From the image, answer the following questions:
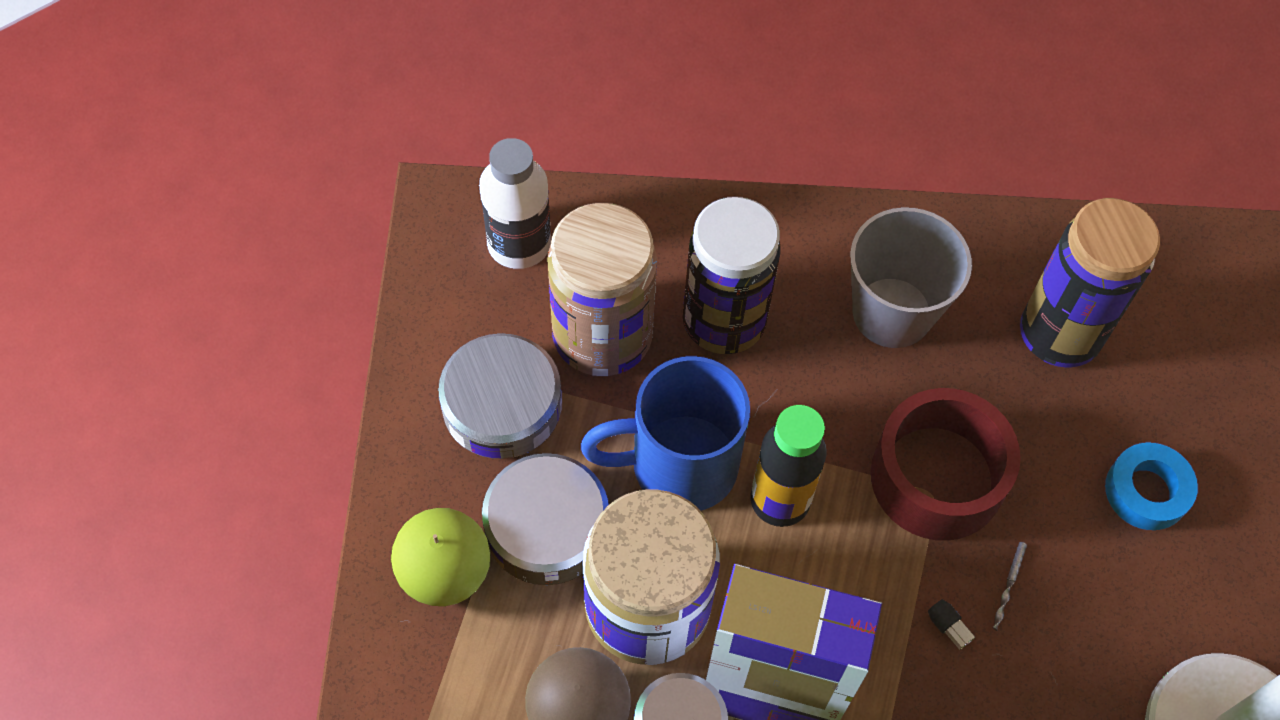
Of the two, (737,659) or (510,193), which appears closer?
(737,659)

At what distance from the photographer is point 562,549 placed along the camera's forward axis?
1.011 m

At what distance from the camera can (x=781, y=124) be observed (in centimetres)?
208.4

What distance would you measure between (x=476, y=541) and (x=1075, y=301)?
0.432 m

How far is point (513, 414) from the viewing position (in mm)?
1054

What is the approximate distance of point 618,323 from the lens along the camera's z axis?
3.389 feet

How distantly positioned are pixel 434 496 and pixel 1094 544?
0.458 metres

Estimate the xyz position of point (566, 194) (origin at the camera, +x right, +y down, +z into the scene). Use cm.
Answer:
(-5.6, -12.7, 117.7)

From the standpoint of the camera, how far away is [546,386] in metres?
1.064

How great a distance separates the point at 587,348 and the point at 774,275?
13.9cm

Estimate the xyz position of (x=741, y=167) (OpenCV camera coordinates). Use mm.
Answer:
(136, -258, 2051)

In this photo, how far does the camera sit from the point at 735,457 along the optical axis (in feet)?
3.319

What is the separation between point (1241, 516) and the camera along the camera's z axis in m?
1.069

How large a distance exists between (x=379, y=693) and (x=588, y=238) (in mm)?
328

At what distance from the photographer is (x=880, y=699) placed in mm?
1005

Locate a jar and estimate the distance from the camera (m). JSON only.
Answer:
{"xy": [650, 576], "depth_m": 0.921}

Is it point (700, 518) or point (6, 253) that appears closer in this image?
point (700, 518)

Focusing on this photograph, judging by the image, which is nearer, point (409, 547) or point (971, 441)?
point (409, 547)
